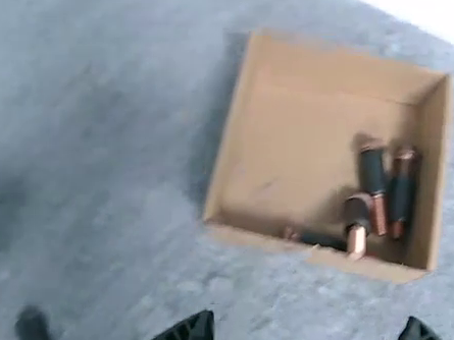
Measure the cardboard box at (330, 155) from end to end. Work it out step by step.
Real span ≈ 15.1 cm
Edge pixels: (224, 129), (442, 182)
Span in pixels = √((442 − 224)² + (182 − 129)²) = 224 px
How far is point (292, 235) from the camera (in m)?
0.339
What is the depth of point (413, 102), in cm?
36.9
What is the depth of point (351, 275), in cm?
33.9
